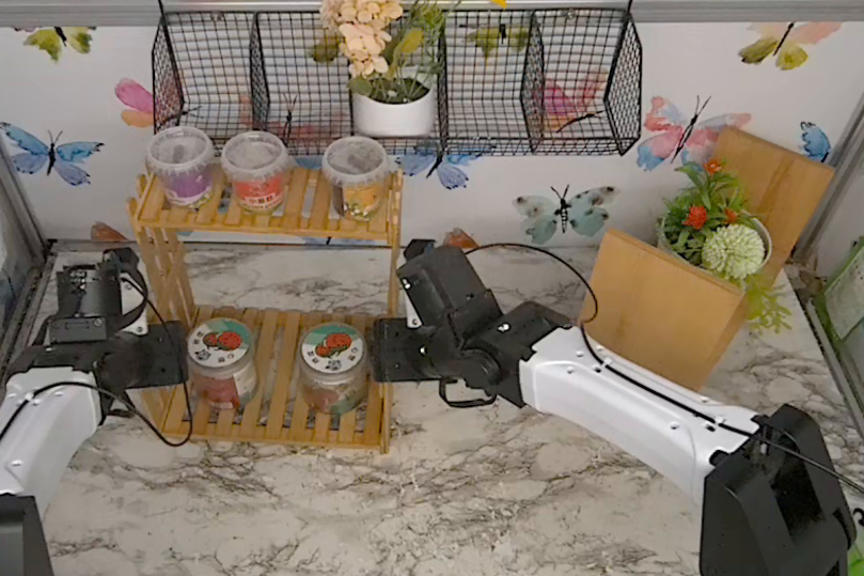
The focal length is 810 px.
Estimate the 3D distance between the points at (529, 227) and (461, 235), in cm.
10.3
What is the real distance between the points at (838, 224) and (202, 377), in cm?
94.6
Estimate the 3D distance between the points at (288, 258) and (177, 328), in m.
0.388
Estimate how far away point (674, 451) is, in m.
0.553
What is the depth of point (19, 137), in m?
1.120
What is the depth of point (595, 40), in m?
0.970
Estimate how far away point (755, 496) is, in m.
0.501
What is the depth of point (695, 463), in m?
0.532
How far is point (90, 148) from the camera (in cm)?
114.0
